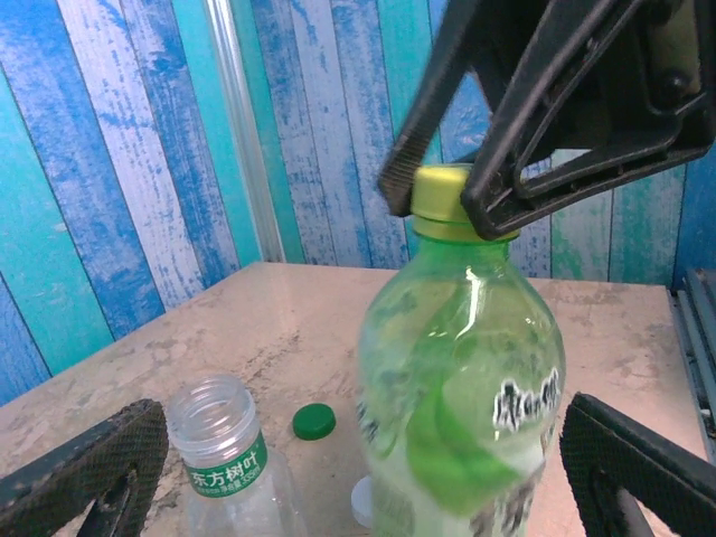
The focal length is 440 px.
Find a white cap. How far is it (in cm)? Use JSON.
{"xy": [361, 502], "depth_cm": 31.6}
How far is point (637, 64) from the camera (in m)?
0.119
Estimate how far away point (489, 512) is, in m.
0.123
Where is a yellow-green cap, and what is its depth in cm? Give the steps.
Pixel: (441, 217)
Endpoints: (447, 165), (447, 239)
Size in the image = 239 - 165 = 74 px
True size ~ 2.0 cm
Depth = focal length * true size / size in the image = 440 * 2.0 / 74 = 11.9 cm
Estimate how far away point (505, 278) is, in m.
0.123
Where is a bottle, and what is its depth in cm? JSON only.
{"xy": [242, 495], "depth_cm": 20.9}
